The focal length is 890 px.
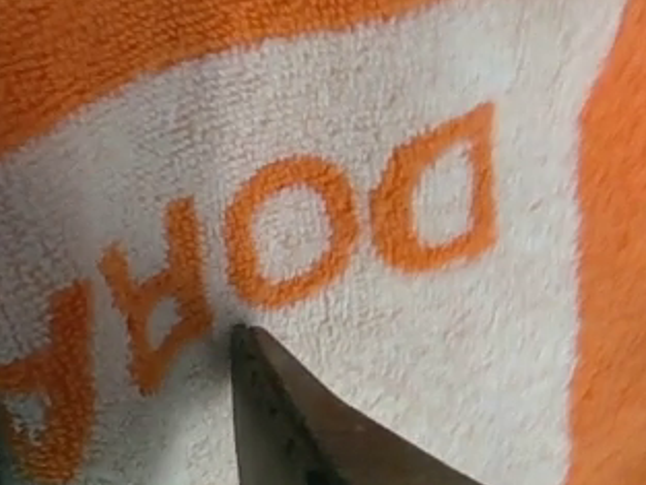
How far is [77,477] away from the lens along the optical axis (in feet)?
0.47

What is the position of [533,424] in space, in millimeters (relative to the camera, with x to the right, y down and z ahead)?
(42, 38, 202)

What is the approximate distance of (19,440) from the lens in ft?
0.45

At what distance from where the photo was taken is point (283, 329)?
159mm

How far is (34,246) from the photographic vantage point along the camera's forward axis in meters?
0.13

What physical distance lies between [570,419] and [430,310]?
0.174 ft

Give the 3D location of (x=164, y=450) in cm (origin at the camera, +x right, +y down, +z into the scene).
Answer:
(-2.8, 3.7, 15.4)

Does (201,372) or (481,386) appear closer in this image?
(201,372)

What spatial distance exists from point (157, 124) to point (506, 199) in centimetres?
7.1

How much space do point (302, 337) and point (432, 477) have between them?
0.07m

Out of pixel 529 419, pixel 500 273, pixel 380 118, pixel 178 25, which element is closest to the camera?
pixel 178 25

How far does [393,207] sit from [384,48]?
0.03m

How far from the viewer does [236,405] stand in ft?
0.47

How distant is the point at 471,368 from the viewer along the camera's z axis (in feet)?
0.61

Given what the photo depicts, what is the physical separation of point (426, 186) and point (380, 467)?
0.255ft

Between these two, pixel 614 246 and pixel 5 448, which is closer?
pixel 5 448

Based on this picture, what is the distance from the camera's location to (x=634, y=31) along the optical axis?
0.580 ft

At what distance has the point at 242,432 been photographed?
5.27 inches

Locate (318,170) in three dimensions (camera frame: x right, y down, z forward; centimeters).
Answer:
(-0.1, -1.2, 15.0)

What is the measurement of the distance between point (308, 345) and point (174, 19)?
0.06 meters

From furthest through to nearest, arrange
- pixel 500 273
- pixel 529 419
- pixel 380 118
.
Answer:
1. pixel 529 419
2. pixel 500 273
3. pixel 380 118

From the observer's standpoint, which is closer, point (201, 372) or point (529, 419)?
point (201, 372)

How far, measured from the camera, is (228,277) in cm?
14.9
